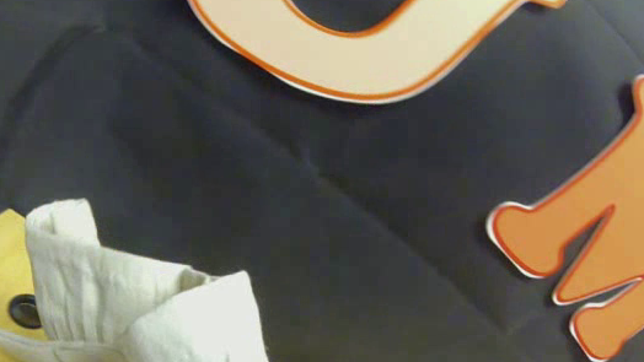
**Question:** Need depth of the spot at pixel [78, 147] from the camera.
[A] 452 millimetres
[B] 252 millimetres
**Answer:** [A]

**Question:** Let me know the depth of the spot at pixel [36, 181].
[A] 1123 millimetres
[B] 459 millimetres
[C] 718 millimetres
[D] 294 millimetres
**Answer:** [B]

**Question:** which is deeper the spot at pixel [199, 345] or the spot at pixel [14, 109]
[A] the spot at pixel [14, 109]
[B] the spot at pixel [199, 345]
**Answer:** [A]

